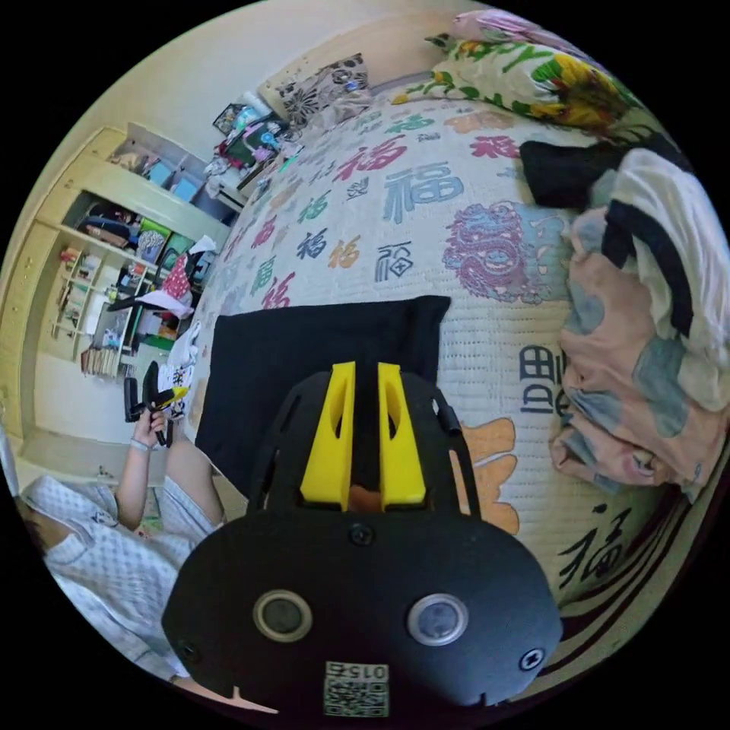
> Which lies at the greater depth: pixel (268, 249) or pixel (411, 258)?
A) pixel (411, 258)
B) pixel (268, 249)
B)
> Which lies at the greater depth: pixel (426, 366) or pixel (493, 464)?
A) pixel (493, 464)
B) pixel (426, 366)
B)
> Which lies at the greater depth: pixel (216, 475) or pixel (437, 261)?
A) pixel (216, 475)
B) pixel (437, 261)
A)
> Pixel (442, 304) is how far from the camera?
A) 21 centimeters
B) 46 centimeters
A)
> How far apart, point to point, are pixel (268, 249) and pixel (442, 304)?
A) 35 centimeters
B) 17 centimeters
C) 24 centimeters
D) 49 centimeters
D)
